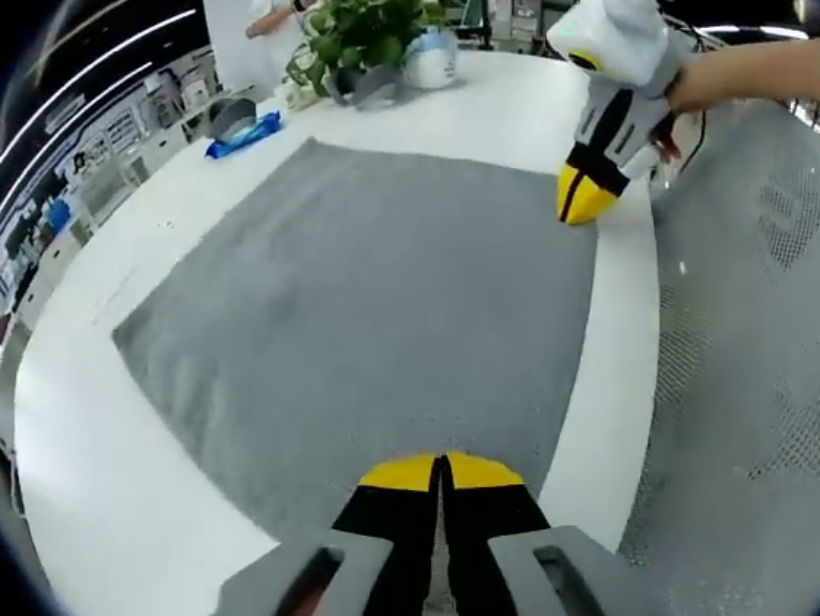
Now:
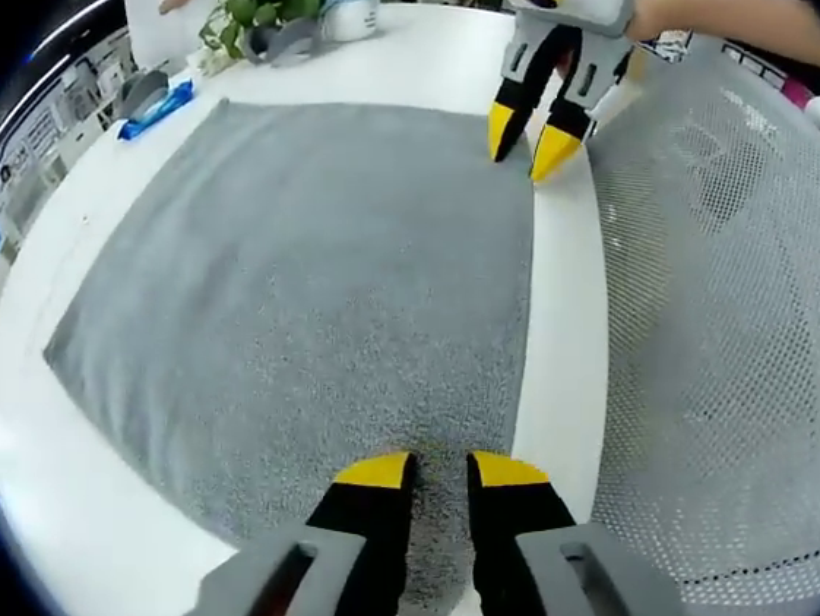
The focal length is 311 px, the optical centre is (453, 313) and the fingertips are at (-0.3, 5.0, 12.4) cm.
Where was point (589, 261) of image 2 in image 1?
[643, 315]
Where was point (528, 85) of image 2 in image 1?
[593, 147]
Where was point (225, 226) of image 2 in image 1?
[304, 253]
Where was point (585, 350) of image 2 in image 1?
[630, 398]
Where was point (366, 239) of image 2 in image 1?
[433, 281]
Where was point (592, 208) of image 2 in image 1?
[651, 265]
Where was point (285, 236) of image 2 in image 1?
[360, 270]
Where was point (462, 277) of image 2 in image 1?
[519, 324]
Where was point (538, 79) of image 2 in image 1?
[602, 142]
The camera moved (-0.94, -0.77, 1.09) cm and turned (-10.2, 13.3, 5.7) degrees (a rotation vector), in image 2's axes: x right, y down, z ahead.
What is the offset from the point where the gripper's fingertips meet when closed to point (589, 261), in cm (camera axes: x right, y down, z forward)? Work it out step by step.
Same point in image 1: (643, 315)
Lens distortion: too large to triangulate
Estimated depth: about 18.8 cm
Right of the camera: about 8.9 cm
Down from the camera: about -3.5 cm
Offset = (right, down, depth) - fingertips = (8.9, -3.5, 18.8) - (-0.3, 5.0, 12.4) = (9.2, -8.5, 6.4) cm
Between the fingers? no
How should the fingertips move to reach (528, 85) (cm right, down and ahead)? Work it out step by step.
Same point in image 1: (593, 147)
Lens distortion: too large to triangulate
Estimated depth: about 18.1 cm
Right of the camera: about 5.6 cm
Down from the camera: about -17.0 cm
Offset = (right, down, depth) - fingertips = (5.6, -17.0, 18.1) - (-0.3, 5.0, 12.4) = (5.9, -22.0, 5.7) cm
Between the fingers? no
